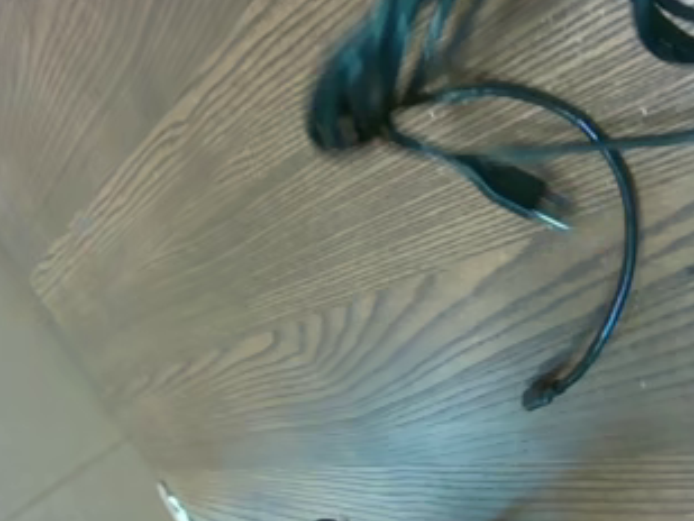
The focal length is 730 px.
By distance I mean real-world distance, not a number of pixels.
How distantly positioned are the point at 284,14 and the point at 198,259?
238 mm

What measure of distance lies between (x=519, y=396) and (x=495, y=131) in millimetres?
146

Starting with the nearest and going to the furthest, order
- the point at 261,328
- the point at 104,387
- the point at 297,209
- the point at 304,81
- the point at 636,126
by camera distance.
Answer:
the point at 636,126 < the point at 304,81 < the point at 297,209 < the point at 261,328 < the point at 104,387

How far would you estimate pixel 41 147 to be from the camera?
663 mm

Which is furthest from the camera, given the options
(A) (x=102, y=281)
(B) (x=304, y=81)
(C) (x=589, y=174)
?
(A) (x=102, y=281)

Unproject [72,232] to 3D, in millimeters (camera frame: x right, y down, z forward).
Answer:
(-260, -26, 709)

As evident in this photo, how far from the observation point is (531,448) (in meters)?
0.390

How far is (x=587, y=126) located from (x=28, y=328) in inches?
30.77

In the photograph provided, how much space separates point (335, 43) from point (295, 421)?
1.058 ft

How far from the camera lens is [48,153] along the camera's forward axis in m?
0.656

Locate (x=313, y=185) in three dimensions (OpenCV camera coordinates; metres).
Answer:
(-0.018, -0.042, 0.416)

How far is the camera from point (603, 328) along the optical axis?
12.55 inches

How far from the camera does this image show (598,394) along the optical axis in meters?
0.339

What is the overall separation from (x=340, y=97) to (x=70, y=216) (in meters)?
0.415

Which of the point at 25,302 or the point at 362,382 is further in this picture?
the point at 25,302

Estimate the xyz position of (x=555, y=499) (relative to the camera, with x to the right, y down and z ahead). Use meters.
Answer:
(0.117, 0.134, 0.397)

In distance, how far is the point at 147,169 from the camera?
1.787ft

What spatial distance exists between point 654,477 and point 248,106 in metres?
0.291

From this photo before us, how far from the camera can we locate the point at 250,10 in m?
0.382

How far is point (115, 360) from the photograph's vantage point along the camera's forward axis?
0.810 meters

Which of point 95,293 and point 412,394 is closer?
point 412,394

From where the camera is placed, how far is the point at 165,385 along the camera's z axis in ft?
2.422

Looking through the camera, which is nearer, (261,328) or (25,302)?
(261,328)
